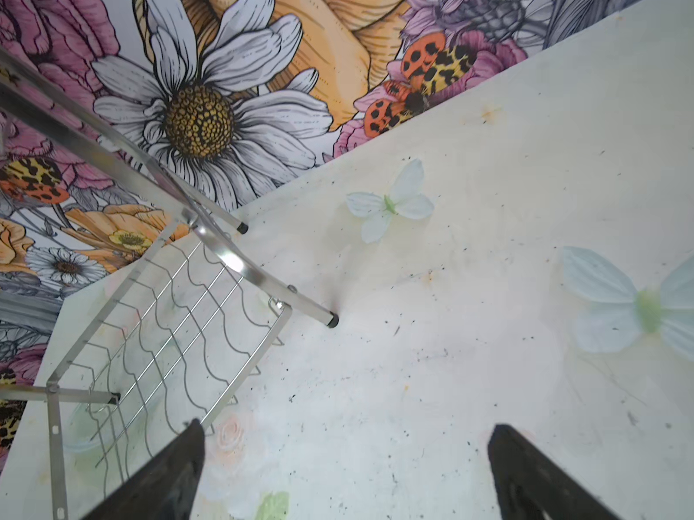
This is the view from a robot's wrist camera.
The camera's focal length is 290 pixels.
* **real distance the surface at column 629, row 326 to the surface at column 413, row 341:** 16 centimetres
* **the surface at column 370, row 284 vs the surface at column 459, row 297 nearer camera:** the surface at column 459, row 297
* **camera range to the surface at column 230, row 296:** 41 centimetres
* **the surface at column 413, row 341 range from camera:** 27 centimetres
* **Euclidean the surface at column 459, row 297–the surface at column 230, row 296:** 31 centimetres
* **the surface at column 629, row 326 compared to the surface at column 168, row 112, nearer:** the surface at column 629, row 326
